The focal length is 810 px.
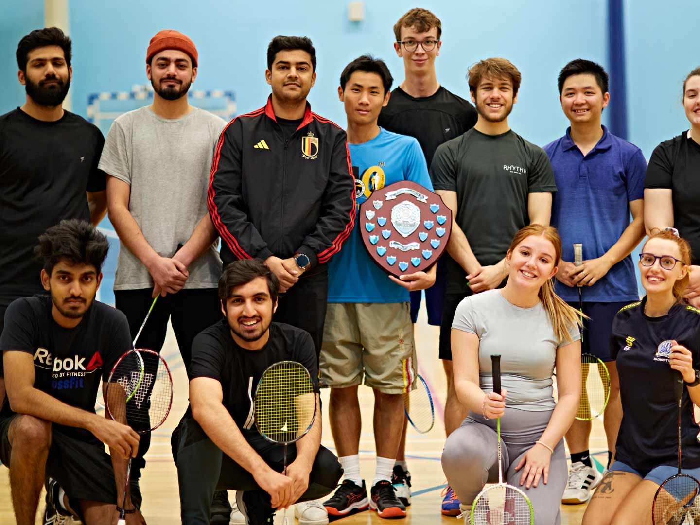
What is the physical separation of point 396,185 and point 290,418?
1.52 m

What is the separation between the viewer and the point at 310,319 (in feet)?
12.9

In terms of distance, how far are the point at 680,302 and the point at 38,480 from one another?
285 centimetres

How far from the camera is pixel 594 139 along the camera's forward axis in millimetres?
4424

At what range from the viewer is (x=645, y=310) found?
11.7 ft

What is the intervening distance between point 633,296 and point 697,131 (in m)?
0.92

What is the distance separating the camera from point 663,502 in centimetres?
318

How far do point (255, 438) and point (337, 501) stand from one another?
0.88 meters

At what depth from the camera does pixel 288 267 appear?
3.79 metres

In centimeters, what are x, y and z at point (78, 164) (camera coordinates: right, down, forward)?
(-134, -49, 404)

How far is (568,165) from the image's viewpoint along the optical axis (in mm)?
4413

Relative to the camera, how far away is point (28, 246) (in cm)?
392

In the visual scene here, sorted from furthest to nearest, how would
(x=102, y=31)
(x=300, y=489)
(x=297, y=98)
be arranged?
(x=102, y=31), (x=297, y=98), (x=300, y=489)

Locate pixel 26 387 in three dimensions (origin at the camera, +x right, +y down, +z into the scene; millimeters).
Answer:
(-1351, 521, 3431)

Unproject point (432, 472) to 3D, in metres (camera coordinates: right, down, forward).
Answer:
(0.53, 1.34, 5.16)

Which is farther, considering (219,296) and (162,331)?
(162,331)

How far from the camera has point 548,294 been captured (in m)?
3.50

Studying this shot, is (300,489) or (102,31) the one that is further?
(102,31)

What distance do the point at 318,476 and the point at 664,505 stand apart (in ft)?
4.57

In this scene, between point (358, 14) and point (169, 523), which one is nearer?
point (169, 523)

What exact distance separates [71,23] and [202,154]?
39.2 ft

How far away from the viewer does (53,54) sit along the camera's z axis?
4.04 meters

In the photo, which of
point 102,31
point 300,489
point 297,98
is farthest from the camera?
point 102,31
